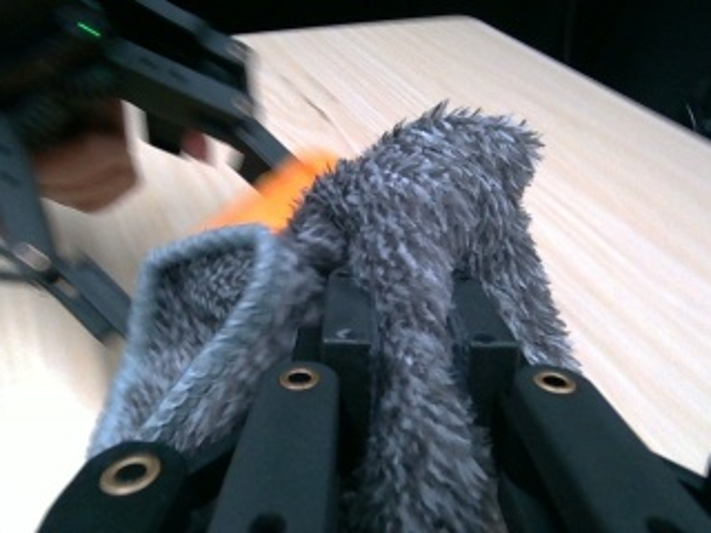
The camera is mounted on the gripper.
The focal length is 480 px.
From the viewpoint of this photo, the spot at [592, 63] is 144 centimetres away.
The camera sees the spot at [641, 312] at a depth of 29 centimetres.
Measured point to point, the spot at [607, 136] and the spot at [432, 127] are 43 centimetres apart.
The distance separating the spot at [285, 367] and the spot at [592, 63] is roughly 167 centimetres.
